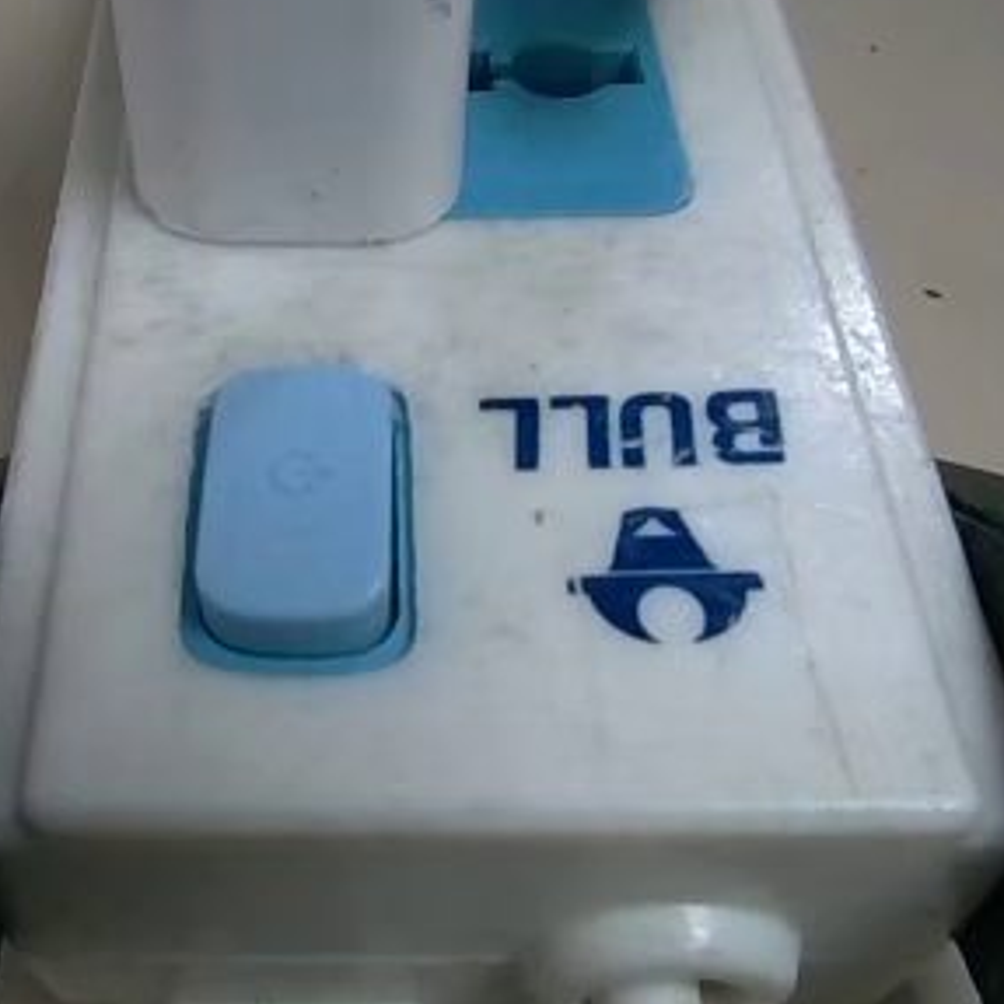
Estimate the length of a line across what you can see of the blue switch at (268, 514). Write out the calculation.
Physical size ≈ 1.1 cm
Opposite edges: (197, 514), (397, 514)
Apparent size = 397 - 197 = 200 px
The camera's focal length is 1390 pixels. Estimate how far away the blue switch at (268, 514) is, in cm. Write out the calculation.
Depth = focal length × physical size / apparent size = 1390 × 1.1 / 200 = 7.6 cm
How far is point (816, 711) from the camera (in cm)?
7.2
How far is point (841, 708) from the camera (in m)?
0.072
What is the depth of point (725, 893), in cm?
7.5
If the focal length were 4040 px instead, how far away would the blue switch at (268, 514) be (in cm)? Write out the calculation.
Depth = focal length × physical size / apparent size = 4040 × 1.1 / 200 = 22.2 cm
